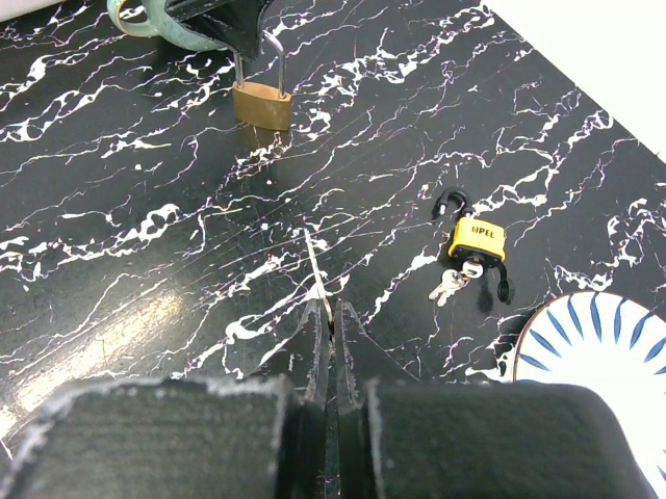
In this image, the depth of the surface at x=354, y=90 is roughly 467 mm.
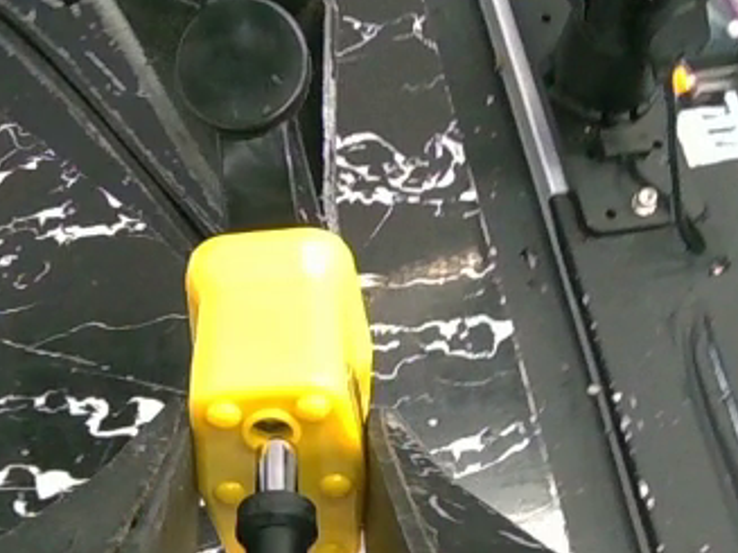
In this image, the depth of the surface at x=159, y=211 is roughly 166 mm.
